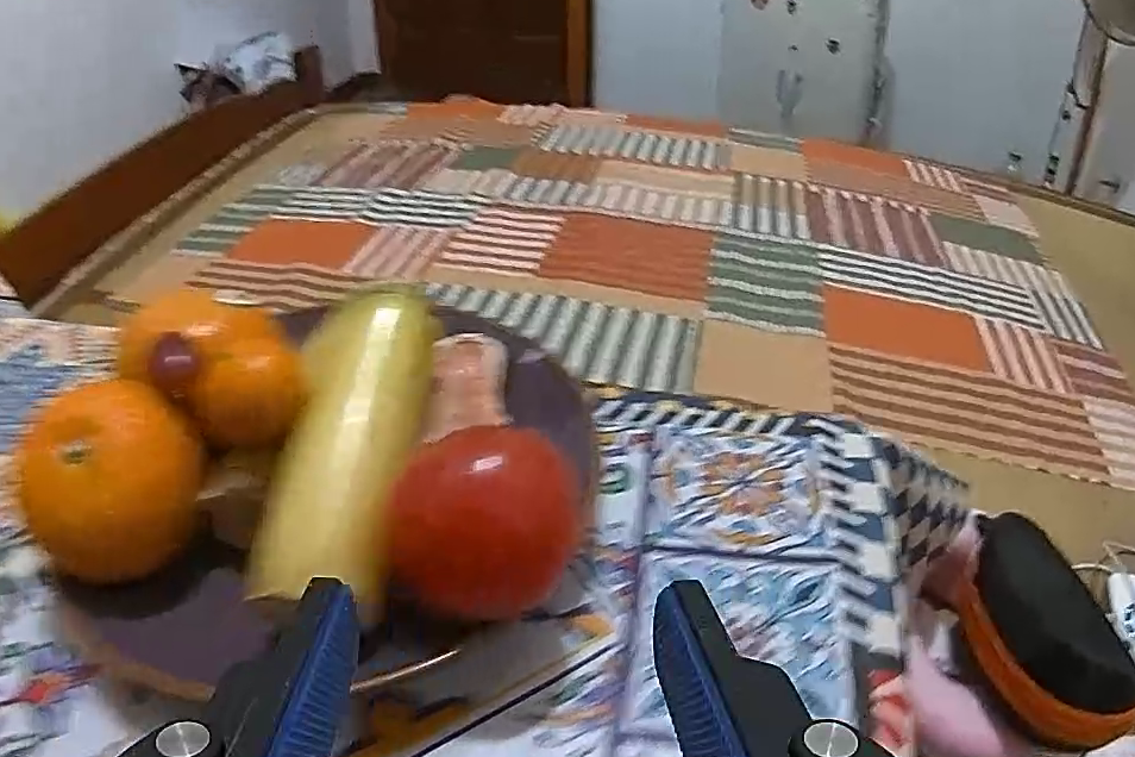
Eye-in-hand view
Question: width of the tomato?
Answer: 5cm

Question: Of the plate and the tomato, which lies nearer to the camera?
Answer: the tomato

